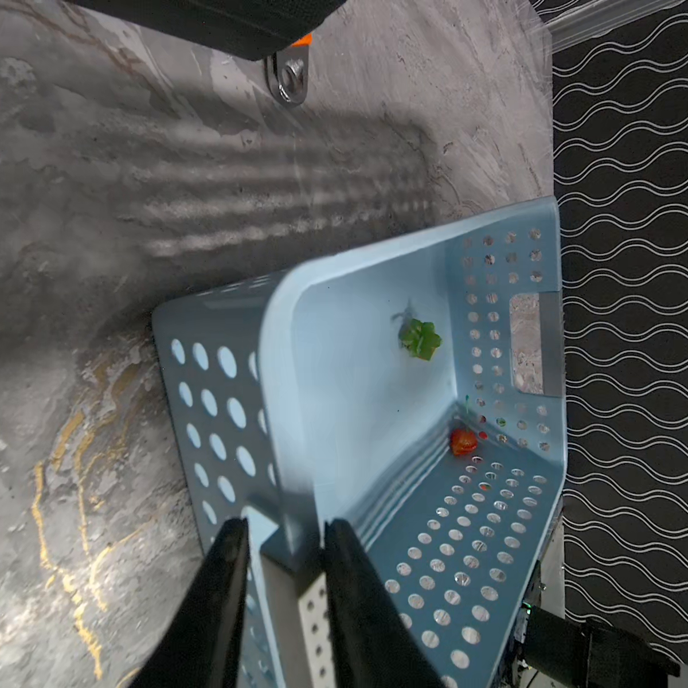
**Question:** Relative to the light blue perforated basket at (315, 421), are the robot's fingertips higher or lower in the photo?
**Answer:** lower

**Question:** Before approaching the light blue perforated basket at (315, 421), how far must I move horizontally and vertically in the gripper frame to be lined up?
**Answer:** 0.013 m right and 0.052 m down

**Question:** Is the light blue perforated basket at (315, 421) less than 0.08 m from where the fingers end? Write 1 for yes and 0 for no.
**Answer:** 0

